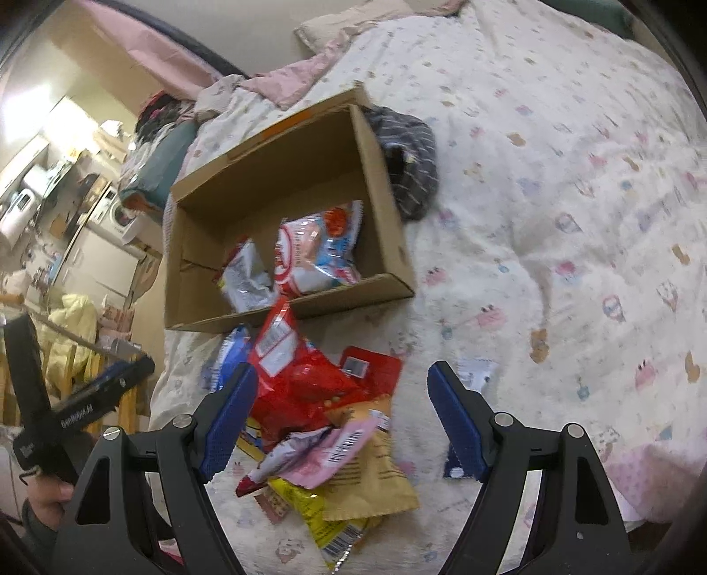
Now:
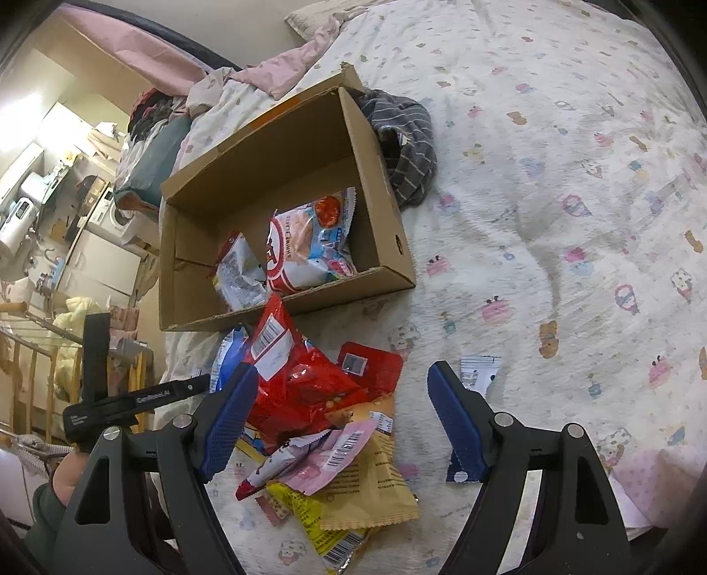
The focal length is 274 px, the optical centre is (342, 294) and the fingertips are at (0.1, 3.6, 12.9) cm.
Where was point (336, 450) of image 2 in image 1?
[337, 447]
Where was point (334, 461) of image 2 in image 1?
[335, 458]
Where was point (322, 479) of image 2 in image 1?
[323, 474]
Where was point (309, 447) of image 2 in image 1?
[310, 442]
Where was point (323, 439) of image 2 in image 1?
[324, 437]
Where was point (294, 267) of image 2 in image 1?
[302, 273]
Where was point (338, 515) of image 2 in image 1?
[339, 506]
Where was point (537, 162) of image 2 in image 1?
[533, 182]
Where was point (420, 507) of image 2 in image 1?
[418, 501]
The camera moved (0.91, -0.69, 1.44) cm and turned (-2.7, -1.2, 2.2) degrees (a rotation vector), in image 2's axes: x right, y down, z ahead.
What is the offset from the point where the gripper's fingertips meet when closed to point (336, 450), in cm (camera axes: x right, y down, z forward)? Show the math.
In image 1: (337, 447)
Lens distortion: too large to triangulate
Depth by eye ≈ 13.6 cm
Right of the camera ≈ -0.3 cm
Down from the camera ≈ 8.8 cm
From the fingertips = (right, down, depth) - fingertips = (-0.3, 8.8, 13.6) - (0.1, 3.6, 12.9) = (-0.4, 5.2, 0.7) cm
Between the fingers? no
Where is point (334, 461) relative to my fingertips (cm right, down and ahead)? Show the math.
In image 1: (335, 458)
Lens distortion: too large to triangulate
Depth by eye ≈ 13.1 cm
Right of the camera ≈ -0.4 cm
Down from the camera ≈ 9.2 cm
From the fingertips = (right, down, depth) - fingertips = (-0.4, 9.2, 13.1) - (0.1, 3.6, 12.9) = (-0.5, 5.6, 0.2) cm
Between the fingers? no
